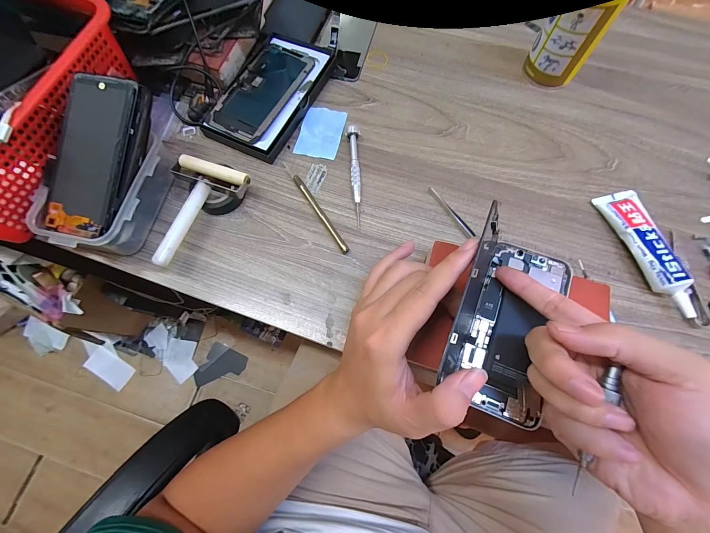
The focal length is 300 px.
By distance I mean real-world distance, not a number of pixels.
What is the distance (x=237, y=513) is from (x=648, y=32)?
77.7cm

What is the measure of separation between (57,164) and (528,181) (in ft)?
1.641

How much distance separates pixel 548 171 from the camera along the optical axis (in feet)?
1.158

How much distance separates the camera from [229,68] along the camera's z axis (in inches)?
15.41

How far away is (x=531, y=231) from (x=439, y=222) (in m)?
0.101

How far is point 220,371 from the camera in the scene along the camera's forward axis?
0.989 meters

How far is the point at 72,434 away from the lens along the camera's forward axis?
0.942 m

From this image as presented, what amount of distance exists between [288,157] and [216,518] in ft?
1.258

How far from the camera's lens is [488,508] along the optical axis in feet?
1.298

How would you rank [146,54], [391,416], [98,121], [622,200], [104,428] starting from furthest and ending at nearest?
[104,428] > [146,54] > [622,200] > [98,121] > [391,416]

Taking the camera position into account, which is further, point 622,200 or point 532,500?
point 532,500

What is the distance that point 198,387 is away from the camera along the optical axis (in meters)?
0.966

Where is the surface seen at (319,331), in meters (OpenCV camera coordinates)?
(-0.036, 0.065, 0.303)

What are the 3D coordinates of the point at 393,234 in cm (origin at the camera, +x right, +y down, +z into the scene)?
(4.3, -3.5, 33.4)

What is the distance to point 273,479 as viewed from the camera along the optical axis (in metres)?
0.288

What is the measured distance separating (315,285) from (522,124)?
0.326 metres

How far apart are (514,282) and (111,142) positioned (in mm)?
393

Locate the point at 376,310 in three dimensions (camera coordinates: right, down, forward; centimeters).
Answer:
(1.6, 3.3, 22.8)

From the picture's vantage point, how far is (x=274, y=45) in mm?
402

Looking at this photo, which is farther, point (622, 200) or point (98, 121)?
point (622, 200)

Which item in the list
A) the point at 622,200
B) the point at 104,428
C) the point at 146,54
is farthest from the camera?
the point at 104,428

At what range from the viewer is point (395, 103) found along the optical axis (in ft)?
1.279
